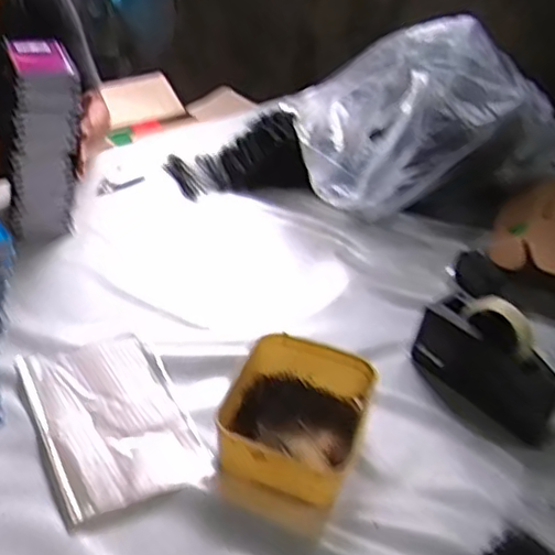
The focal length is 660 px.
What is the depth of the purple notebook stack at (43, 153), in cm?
108.8
